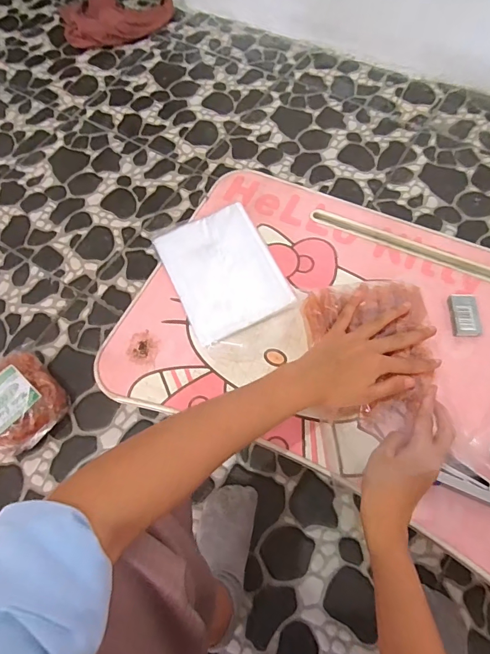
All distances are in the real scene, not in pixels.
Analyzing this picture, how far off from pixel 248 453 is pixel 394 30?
1.07 metres

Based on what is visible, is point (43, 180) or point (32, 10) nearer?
point (43, 180)

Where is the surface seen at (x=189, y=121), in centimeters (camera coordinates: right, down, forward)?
(-13.7, -51.0, 100.0)

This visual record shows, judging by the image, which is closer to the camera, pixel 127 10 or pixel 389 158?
pixel 389 158

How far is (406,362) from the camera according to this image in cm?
41.0

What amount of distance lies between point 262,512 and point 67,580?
0.50m

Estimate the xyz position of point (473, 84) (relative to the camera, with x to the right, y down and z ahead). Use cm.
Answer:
(55.2, -58.6, 97.6)

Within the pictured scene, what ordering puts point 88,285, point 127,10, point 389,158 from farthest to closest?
point 127,10 > point 389,158 > point 88,285

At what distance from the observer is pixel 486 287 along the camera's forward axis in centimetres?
51.3

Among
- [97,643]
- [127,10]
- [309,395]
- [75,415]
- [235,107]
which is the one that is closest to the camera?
[97,643]

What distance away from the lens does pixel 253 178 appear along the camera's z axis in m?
0.61

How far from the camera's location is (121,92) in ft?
3.42

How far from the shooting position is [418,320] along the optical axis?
1.463 feet

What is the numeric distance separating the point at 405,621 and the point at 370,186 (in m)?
0.81

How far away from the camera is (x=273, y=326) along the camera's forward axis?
1.633 feet

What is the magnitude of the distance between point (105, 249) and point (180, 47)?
2.150 feet

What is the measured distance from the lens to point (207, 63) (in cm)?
106.8

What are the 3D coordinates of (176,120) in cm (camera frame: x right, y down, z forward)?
(-17.1, -51.1, 100.0)

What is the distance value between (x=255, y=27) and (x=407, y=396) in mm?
1152

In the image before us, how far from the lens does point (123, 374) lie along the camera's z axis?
49.3 centimetres

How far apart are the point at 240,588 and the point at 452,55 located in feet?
3.96

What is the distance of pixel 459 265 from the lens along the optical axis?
0.53 metres
